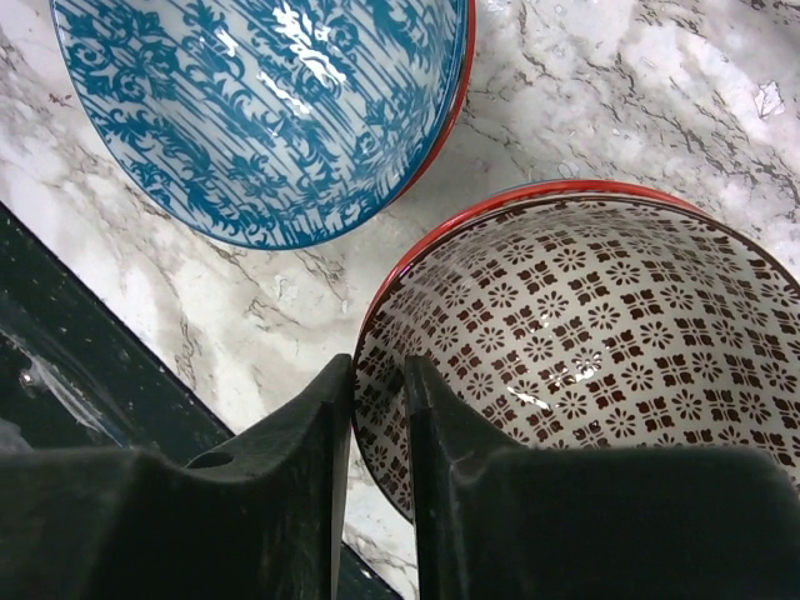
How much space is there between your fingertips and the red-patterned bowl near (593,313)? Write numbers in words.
Three inches.

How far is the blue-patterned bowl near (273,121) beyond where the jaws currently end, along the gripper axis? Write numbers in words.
Three inches.

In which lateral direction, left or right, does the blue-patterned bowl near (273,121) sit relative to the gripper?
Left.

